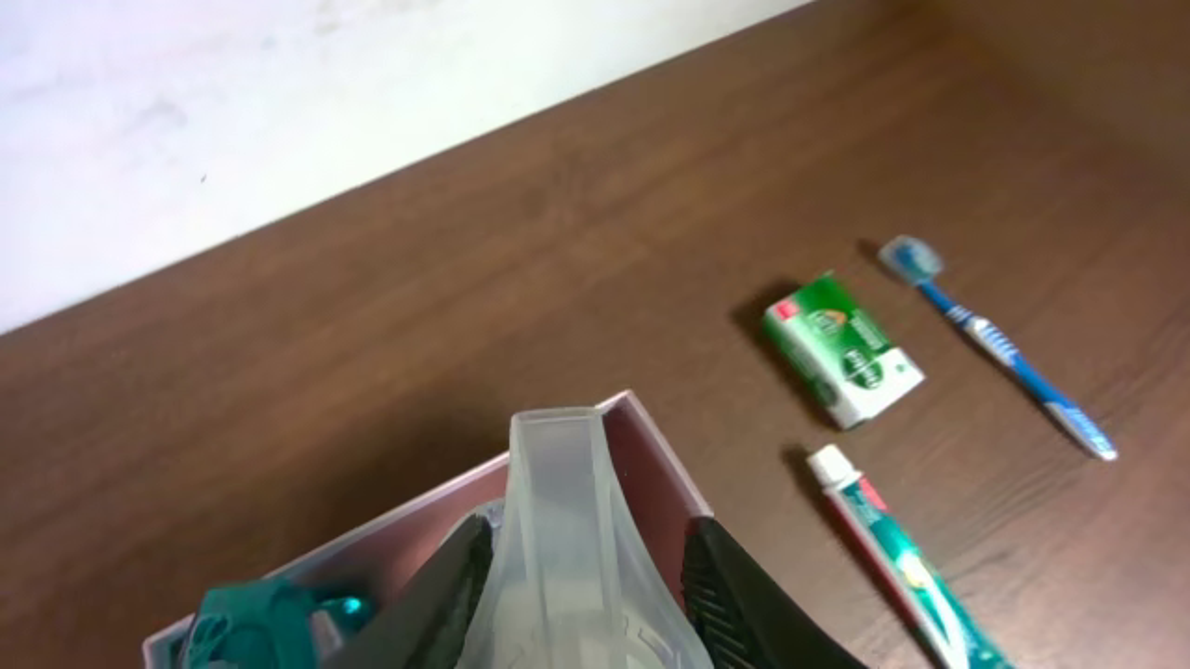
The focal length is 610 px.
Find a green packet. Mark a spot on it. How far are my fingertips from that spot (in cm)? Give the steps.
Where the fingertips would meet: pixel (590, 549), depth ≈ 9.5 cm
Green packet: pixel (858, 370), depth ≈ 35.7 cm
Ahead = object depth - fingertip depth = 35.7 - 9.5 = 26.2 cm
Right of the fingertips ≈ 15.6 cm
Down from the fingertips ≈ -1.3 cm
Distance = sqrt(ahead^2 + right^2 + down^2) = sqrt(26.2^2 + 15.6^2 + (-1.3)^2) = 30.5 cm
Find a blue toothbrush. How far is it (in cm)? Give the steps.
Location: (912, 259)
Edge pixels: (892, 241), (1110, 443)
Apparent span = sqrt((1110 - 892)^2 + (443 - 241)^2) = 297 px
Actual span ≈ 18.7 cm
Depth = focal length * actual span / apparent span = 610 * 18.7 / 297 = 38.4 cm
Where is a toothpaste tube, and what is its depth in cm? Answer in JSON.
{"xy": [902, 569], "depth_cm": 31.6}
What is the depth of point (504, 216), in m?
0.41
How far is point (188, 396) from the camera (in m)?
0.33
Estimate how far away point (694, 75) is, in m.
0.51
